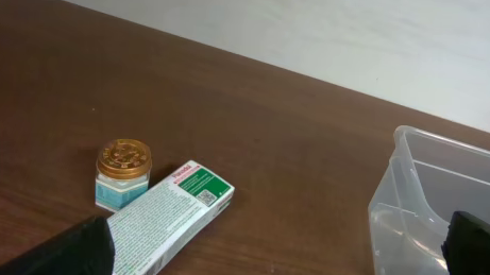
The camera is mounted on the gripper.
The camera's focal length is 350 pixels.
(1) If a marble started at the gold lid and rolled straight toward the right edge of the photo, would it cross the photo's centre line?
Solution: yes
(2) After the wrist spins the camera 360 degrees about its viewing axis, where does the gold lid appear, left or right?
Solution: left
(3) Would swinging the camera right bring the box at column 155, row 225 closer to the middle of the image?
Solution: no
